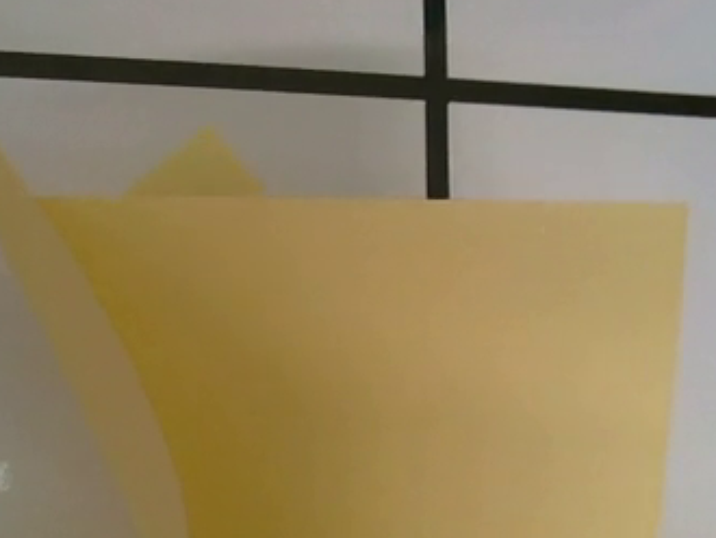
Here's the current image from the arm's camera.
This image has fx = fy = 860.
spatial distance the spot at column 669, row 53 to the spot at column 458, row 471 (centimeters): 8.1
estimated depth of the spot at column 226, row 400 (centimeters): 12.2
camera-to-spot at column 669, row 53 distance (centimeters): 15.9
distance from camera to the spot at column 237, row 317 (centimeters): 12.4
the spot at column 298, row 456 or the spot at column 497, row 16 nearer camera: spot at column 298, row 456
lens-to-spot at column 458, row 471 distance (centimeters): 13.1
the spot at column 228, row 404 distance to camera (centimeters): 12.2
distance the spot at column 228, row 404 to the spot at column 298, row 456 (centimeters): 1.3
